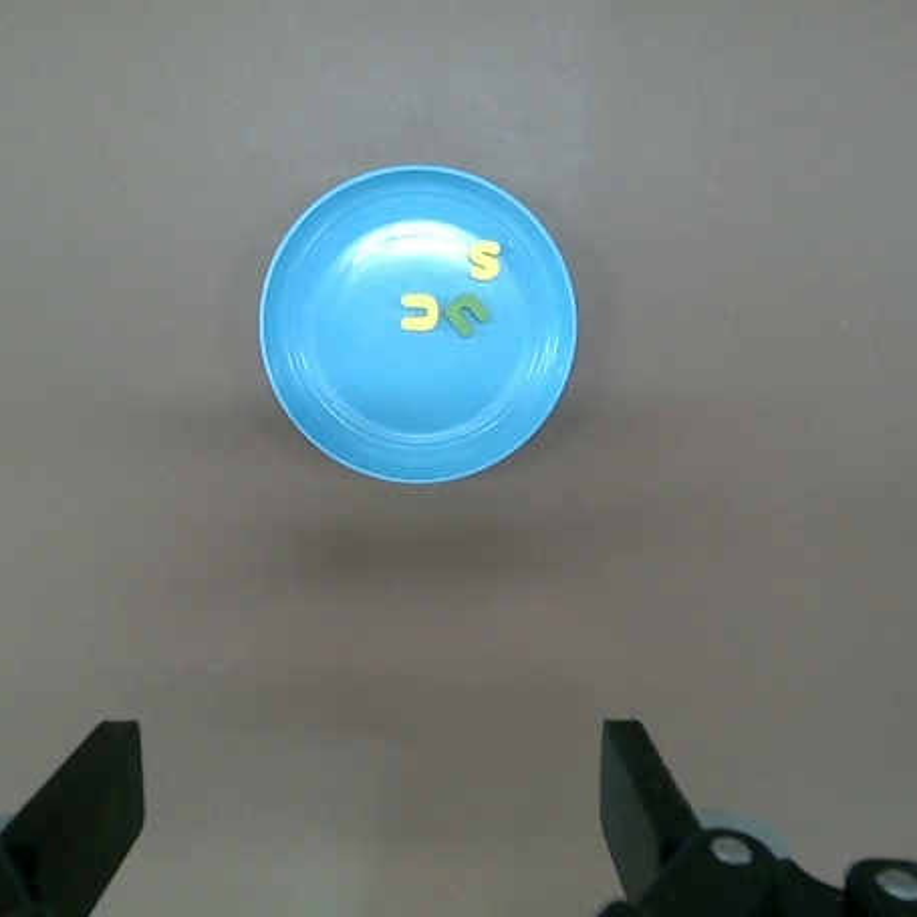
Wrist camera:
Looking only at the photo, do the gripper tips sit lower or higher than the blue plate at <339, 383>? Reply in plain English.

In the photo, the gripper tips appear lower than the blue plate at <339, 383>.

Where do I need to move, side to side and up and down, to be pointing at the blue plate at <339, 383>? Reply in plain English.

About 4.5 centimeters to the left and 7.0 centimeters up.

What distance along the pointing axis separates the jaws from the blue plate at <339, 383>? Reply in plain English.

I'd say 35.4 centimeters.

